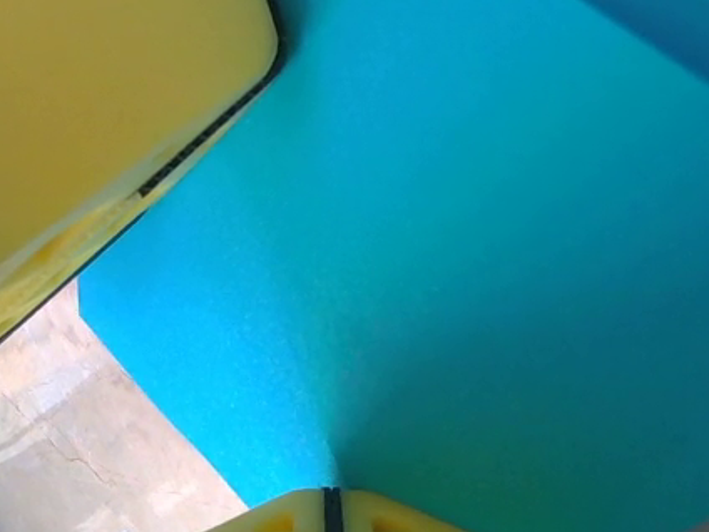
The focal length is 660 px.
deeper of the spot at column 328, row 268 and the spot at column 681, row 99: spot at column 328, row 268
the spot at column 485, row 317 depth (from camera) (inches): 2.5
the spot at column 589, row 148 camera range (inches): 2.0
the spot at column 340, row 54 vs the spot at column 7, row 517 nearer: spot at column 340, row 54
